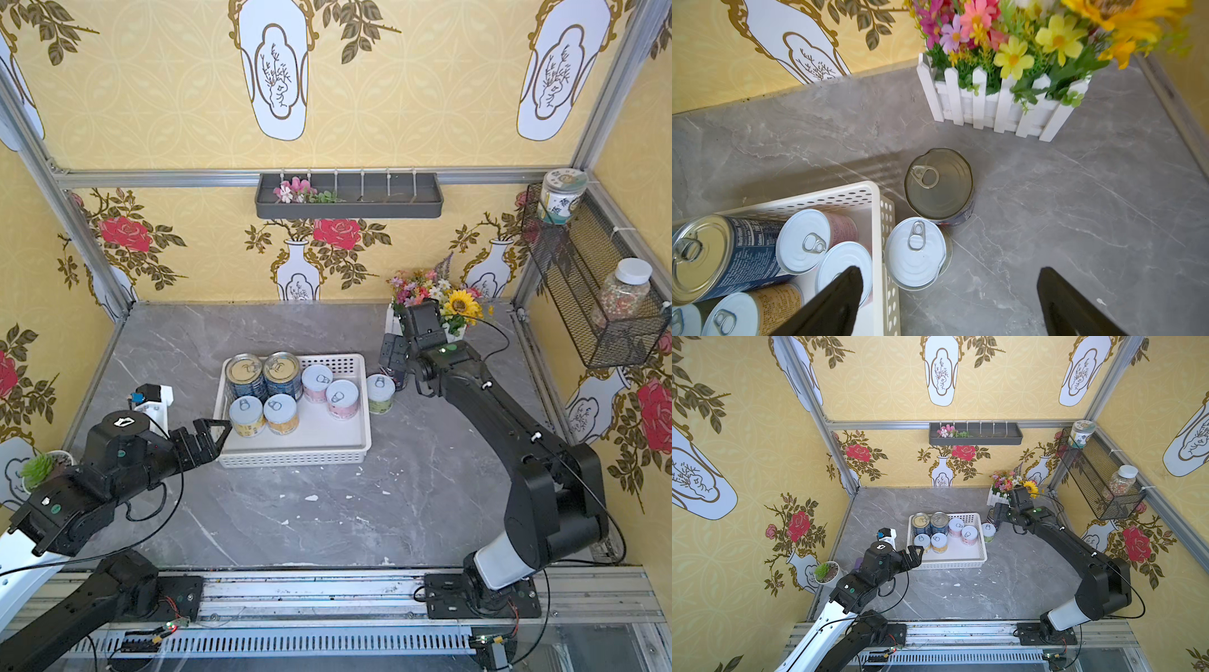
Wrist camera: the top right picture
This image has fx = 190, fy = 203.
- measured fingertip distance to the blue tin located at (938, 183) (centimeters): 10.9
